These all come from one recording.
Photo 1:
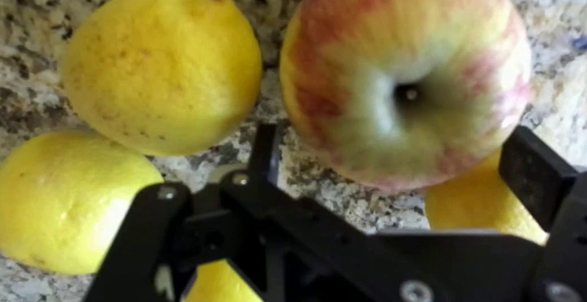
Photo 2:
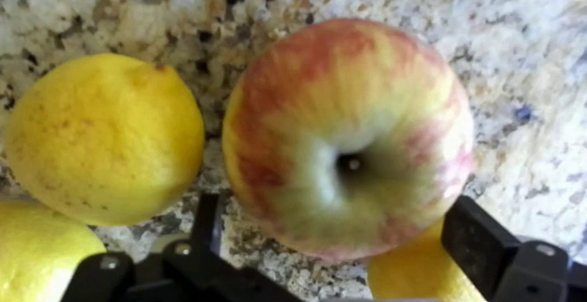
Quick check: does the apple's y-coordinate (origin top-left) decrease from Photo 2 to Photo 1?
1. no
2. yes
2.
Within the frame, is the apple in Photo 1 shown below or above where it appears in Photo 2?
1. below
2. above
2.
